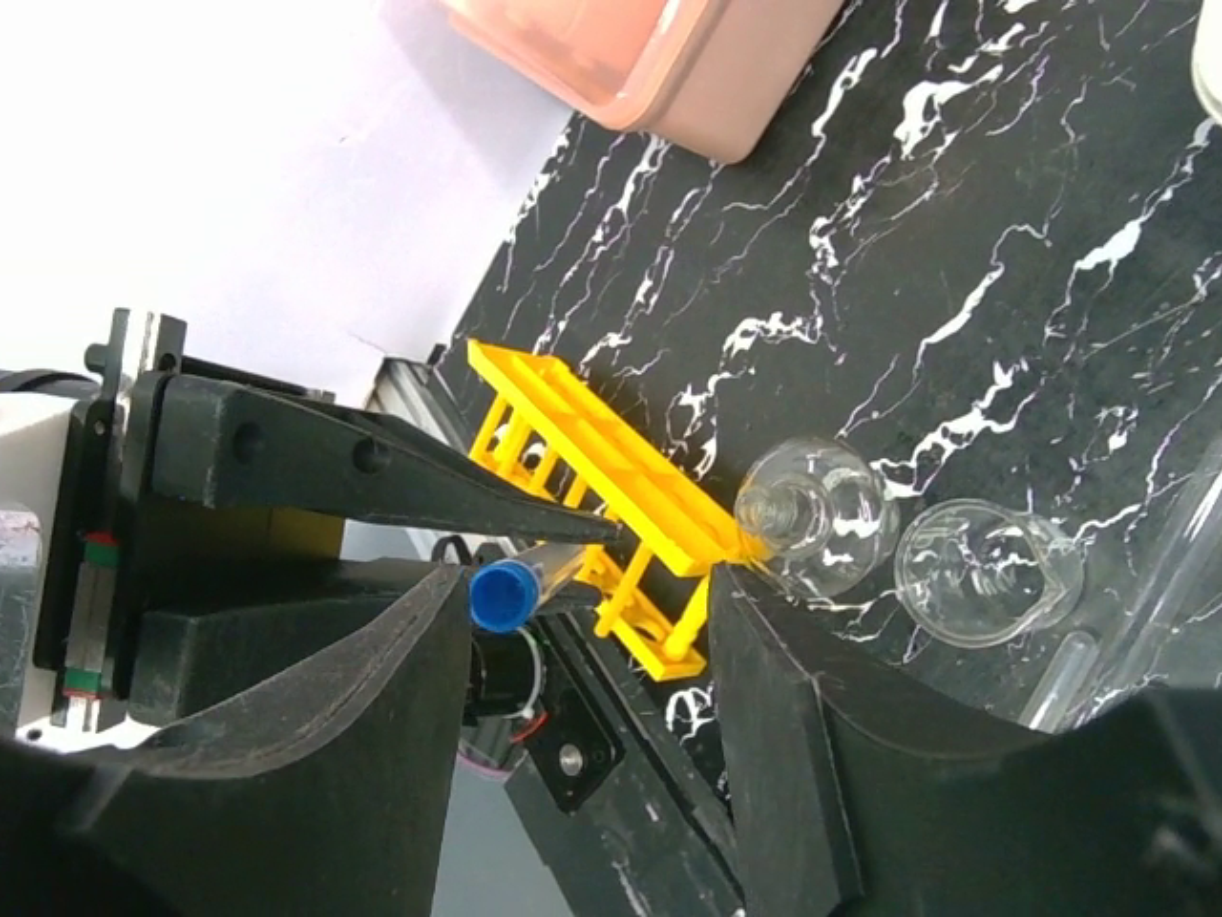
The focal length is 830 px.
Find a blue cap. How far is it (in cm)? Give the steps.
Location: (503, 597)
Opposite edges: (505, 560), (505, 633)
Size in the image = 633 - 560 = 73 px
Actual size ~ 1.4 cm
Distance = focal length * actual size / size in the image = 830 * 1.4 / 73 = 15.9 cm
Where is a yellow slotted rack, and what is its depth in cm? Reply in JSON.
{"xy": [548, 409], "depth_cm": 51.8}
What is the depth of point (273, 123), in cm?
56.7
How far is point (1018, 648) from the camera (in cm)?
36.9
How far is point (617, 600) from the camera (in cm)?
45.4
